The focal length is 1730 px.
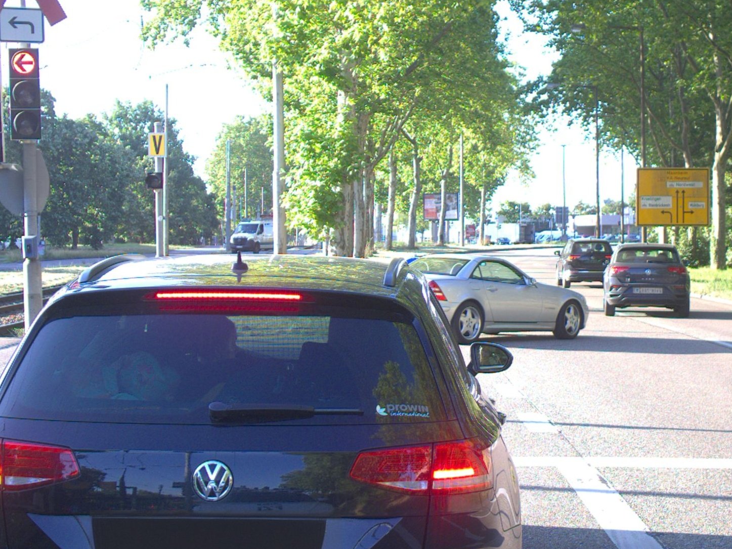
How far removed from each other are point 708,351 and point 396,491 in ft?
66.0

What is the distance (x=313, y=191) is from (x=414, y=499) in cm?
3656

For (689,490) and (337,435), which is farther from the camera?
(689,490)

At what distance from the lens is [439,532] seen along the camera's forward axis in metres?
4.76

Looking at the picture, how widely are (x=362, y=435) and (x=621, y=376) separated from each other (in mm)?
15079

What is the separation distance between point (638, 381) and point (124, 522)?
47.1ft

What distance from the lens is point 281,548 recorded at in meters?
4.76

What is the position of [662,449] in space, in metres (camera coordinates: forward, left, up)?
(12.65, -2.17, -1.27)

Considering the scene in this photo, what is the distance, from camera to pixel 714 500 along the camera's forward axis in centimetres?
1022

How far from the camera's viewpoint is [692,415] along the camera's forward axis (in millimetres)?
15196

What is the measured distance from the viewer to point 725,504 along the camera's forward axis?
10.1 meters

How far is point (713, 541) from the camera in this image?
348 inches

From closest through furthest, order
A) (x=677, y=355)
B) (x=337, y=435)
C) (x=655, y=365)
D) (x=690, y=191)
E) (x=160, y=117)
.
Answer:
(x=337, y=435), (x=655, y=365), (x=677, y=355), (x=160, y=117), (x=690, y=191)

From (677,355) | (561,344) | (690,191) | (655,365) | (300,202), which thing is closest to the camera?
(655,365)

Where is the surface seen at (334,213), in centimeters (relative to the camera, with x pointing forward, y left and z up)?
(4063, 73, 142)

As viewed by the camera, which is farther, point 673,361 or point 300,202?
point 300,202

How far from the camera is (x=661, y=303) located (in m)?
35.3

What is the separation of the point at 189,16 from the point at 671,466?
52.9 m

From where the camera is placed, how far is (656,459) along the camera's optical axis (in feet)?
39.8

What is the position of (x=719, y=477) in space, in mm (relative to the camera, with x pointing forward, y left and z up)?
(11264, -2301, -1310)

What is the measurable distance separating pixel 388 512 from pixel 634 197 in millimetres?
63057

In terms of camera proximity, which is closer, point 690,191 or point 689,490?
point 689,490

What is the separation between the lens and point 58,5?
1550 centimetres
